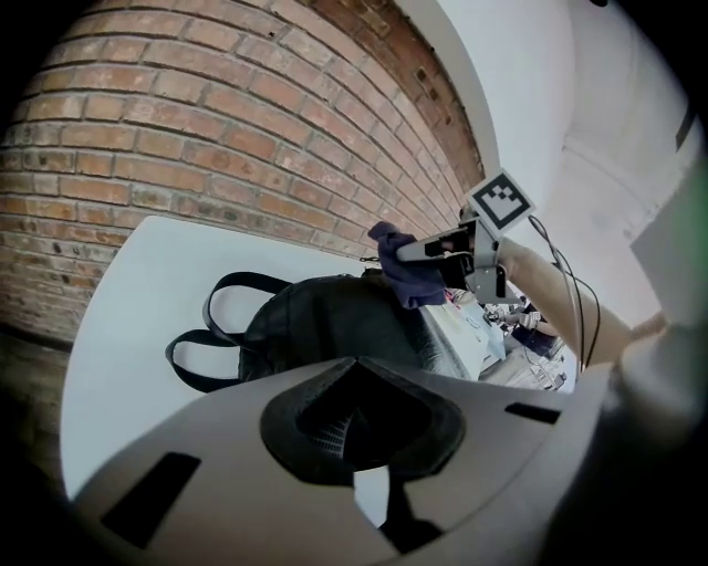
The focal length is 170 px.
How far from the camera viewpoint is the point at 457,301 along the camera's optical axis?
91.8 centimetres

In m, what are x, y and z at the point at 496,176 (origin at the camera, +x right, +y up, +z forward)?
(0.166, 0.118, 0.140)

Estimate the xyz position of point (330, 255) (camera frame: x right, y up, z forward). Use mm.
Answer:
(-79, 77, 572)

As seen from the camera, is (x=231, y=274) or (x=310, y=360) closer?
(x=310, y=360)

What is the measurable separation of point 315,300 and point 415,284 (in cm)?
15.6

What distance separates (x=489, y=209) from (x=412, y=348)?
0.198 meters

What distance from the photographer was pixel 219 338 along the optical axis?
0.174 meters

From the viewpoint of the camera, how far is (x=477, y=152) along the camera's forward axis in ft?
1.786

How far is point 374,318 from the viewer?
24.0 centimetres

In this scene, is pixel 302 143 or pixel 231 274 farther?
pixel 302 143

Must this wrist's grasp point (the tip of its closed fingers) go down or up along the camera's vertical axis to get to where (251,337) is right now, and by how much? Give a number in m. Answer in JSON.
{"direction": "down", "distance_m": 0.025}

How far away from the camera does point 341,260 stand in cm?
59.7

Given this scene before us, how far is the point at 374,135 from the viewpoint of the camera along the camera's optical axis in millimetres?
367

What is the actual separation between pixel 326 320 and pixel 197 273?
0.240 metres

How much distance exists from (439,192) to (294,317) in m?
0.755

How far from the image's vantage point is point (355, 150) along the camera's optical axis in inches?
14.98

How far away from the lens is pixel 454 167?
22.35 inches

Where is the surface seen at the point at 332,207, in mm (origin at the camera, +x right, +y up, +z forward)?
(-61, 210, 470)

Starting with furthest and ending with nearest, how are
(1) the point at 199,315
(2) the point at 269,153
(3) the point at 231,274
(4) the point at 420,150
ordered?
(4) the point at 420,150
(2) the point at 269,153
(3) the point at 231,274
(1) the point at 199,315

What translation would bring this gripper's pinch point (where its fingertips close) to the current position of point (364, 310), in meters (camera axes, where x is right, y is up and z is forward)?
(0.009, 0.005, 0.140)

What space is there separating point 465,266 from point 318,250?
0.443 meters

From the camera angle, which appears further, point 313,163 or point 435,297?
point 313,163

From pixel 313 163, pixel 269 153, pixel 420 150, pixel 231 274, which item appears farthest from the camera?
pixel 420 150

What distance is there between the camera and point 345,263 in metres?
0.595

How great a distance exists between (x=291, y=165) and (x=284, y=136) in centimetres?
6.8

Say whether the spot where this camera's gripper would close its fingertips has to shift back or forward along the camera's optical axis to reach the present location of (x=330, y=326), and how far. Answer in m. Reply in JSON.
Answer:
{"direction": "forward", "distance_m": 0.116}

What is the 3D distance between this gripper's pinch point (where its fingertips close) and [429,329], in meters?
0.169
